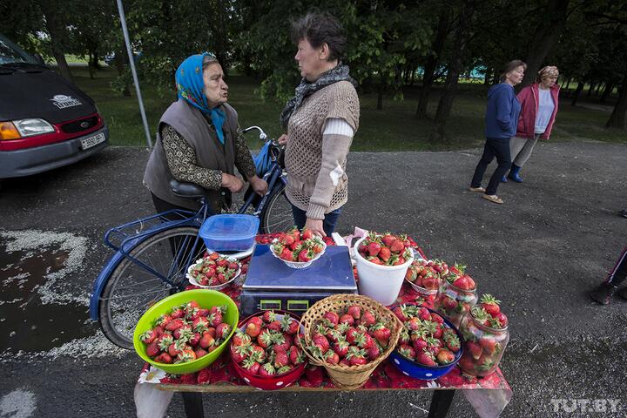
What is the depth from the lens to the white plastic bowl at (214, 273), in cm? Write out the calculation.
Opposite edges: (186, 271), (241, 271)
Real size across the line of sight ≈ 30.3 cm
Size in the image = 241 - 186 = 55 px
Focal length ≈ 310 px
Depth = focal length · real size / size in the image = 310 · 30.3 / 55 = 170.8 cm
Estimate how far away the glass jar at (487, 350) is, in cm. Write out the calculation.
Opposite edges: (471, 315), (471, 376)
Real size across the line of sight ≈ 25.3 cm
Size in the image = 376 - 315 = 61 px
Depth = focal length · real size / size in the image = 310 · 25.3 / 61 = 128.6 cm
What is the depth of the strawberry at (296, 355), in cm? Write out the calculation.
Opposite edges: (294, 346), (294, 365)
Real size across the line of sight ≈ 8.0 cm
Size in the image = 365 - 346 = 19 px
Depth = focal length · real size / size in the image = 310 · 8.0 / 19 = 130.5 cm
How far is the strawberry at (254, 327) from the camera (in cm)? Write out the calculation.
Opposite edges: (253, 316), (253, 337)
Real size across the line of sight ≈ 9.0 cm
Size in the image = 337 - 316 = 21 px
Depth = focal length · real size / size in the image = 310 · 9.0 / 21 = 132.9 cm
